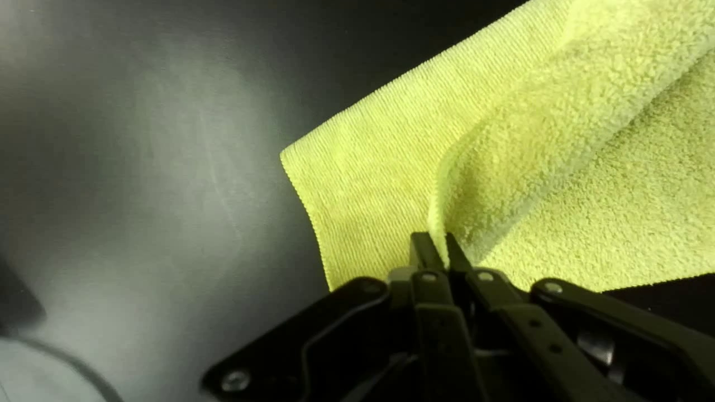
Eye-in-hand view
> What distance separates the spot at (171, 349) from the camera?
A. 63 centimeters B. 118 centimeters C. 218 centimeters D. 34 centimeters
D
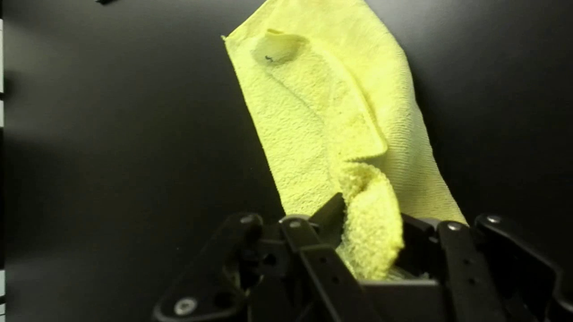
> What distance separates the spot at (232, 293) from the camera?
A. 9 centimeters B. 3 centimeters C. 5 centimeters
A
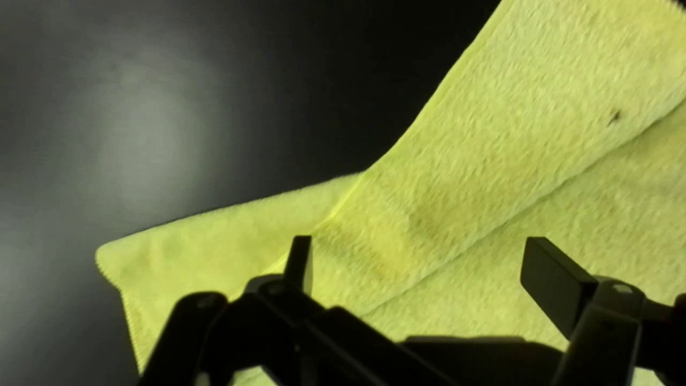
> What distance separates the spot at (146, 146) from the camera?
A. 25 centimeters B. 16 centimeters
A
